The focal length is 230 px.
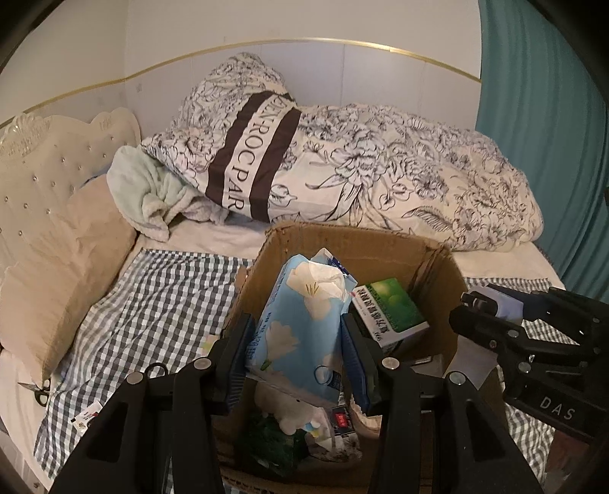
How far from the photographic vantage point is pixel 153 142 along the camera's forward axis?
451 millimetres

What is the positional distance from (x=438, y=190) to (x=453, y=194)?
0.051 metres

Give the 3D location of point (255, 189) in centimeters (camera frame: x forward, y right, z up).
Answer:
(41.5, -7.4, 13.1)

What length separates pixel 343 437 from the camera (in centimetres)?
19.5

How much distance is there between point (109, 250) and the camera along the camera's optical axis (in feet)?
1.271

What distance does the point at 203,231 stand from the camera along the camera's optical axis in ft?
1.769

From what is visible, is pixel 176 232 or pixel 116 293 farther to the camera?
pixel 176 232

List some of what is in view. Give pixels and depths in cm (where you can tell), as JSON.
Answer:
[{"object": "open cardboard box", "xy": [343, 243], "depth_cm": 28.6}, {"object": "tufted headboard", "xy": [42, 160]}, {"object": "floral duvet", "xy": [400, 179], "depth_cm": 43.0}, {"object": "green-and-white carton", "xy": [388, 308], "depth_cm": 26.4}, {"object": "beige pillow", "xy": [65, 266]}, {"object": "mint towel", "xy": [152, 190], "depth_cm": 48.7}]

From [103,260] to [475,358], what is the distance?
0.571m

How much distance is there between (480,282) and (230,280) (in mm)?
518

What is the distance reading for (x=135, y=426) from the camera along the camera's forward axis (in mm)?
42

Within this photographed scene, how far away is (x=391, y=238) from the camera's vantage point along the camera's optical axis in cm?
26.9

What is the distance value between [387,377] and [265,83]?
753mm

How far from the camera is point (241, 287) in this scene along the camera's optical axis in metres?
0.216

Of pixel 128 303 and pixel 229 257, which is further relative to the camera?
pixel 229 257

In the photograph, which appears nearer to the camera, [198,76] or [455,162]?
[455,162]

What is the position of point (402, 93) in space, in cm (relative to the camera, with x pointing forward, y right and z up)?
(81.6, 50.7, 79.5)

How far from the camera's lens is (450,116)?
0.817 m
